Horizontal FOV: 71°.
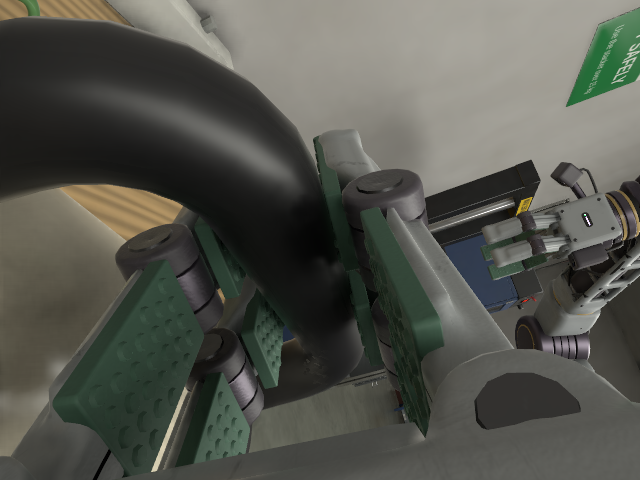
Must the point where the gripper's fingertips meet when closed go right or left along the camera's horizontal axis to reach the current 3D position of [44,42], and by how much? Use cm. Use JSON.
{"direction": "left", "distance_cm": 2.9}

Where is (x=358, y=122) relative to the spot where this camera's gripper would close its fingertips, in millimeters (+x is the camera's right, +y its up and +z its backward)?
(114, 331, -1121)

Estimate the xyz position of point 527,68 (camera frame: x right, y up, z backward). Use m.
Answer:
(0.562, 0.465, -1.208)

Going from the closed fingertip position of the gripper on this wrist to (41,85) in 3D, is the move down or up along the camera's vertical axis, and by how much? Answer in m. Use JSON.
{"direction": "up", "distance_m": 0.021}

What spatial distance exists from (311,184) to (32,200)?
76 mm

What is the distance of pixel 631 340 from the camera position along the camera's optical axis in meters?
5.22

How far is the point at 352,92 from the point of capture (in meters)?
1.11

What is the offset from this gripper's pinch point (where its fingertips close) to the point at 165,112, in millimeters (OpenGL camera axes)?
(-15, 19, 69)

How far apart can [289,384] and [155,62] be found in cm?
13.2

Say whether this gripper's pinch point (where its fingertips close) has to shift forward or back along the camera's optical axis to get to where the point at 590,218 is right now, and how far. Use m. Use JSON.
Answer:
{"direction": "forward", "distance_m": 0.403}

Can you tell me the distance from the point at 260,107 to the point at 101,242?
0.09 meters

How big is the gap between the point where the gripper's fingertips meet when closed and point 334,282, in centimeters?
2.6

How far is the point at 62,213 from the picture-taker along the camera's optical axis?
0.12 meters

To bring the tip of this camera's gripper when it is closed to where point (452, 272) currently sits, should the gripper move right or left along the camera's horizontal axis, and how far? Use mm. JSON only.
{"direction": "right", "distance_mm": 25}

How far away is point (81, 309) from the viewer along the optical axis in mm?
113

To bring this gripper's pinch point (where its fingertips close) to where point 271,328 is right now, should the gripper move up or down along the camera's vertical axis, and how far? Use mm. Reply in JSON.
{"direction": "down", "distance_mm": 23}

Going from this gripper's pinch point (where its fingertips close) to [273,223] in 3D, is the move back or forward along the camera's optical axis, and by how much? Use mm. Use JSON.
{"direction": "back", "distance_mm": 51}

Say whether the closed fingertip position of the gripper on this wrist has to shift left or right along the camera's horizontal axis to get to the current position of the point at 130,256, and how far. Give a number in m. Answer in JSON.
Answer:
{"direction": "left", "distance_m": 0.031}

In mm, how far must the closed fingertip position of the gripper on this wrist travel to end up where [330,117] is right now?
1111

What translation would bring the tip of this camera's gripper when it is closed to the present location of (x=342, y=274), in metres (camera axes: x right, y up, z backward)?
(0.012, -0.007, 0.018)
